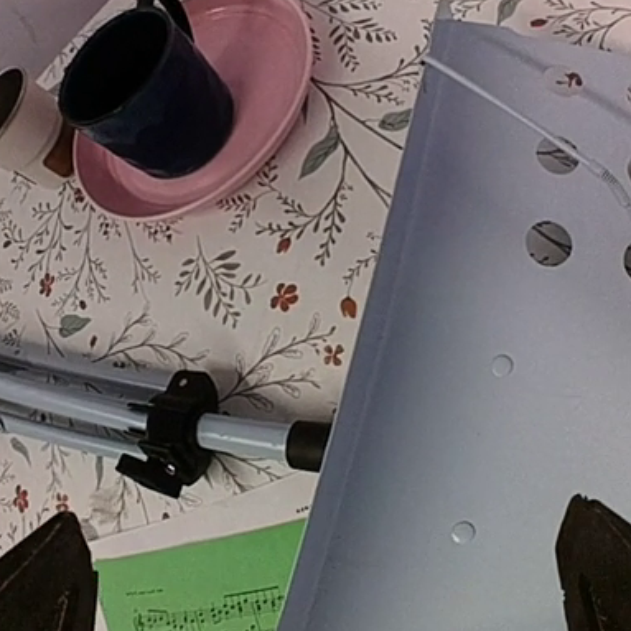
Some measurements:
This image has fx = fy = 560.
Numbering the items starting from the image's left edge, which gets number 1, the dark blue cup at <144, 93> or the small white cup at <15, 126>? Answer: the small white cup
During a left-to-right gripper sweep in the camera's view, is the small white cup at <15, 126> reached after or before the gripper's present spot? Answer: before
